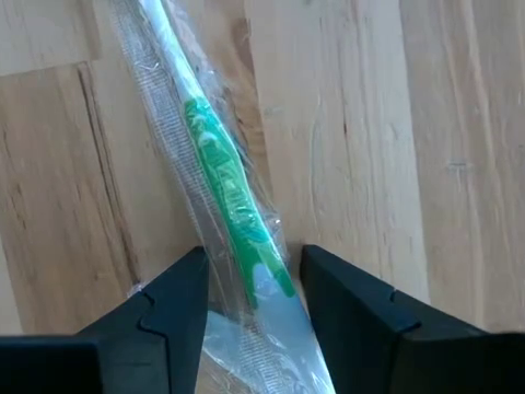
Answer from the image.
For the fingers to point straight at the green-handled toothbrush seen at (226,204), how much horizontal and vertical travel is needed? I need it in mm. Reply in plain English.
Move 11 mm left and 20 mm up to align with the green-handled toothbrush seen at (226,204).
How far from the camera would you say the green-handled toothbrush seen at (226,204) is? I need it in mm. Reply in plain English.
Close to 97 mm.
